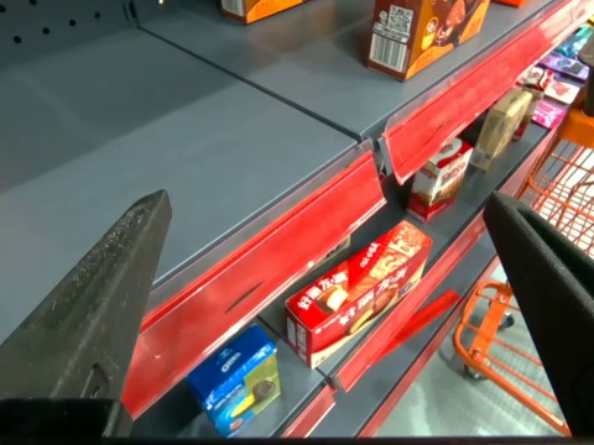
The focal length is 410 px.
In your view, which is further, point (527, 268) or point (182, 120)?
point (182, 120)

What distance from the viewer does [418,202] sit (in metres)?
0.774

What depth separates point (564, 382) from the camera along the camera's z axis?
0.289 feet

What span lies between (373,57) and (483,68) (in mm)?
99

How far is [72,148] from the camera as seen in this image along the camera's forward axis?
263 millimetres

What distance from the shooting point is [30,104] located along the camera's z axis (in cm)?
30.0

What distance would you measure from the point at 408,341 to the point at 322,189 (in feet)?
2.568

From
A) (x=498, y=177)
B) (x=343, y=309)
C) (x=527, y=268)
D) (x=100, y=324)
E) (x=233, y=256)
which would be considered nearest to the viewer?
(x=100, y=324)

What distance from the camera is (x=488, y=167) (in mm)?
879

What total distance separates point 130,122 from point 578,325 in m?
0.277

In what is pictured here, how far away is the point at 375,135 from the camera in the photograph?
0.282 m

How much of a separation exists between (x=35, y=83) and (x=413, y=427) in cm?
99.9

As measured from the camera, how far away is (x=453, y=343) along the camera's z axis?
3.375ft

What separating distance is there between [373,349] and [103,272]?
61.2 centimetres

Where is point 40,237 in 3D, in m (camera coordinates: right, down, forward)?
(-0.133, 0.008, 0.211)

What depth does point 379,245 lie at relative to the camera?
24.10 inches

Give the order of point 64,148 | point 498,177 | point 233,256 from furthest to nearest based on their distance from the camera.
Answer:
point 498,177 → point 64,148 → point 233,256

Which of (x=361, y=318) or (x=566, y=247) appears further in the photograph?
(x=361, y=318)

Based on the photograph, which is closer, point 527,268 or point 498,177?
point 527,268

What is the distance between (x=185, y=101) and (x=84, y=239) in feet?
0.442

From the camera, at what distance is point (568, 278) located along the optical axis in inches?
3.48

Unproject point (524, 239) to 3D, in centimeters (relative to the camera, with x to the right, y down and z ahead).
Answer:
(5.6, 0.4, 10.2)

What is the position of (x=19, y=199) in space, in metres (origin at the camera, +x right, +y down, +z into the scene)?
(-0.157, -0.013, 0.231)
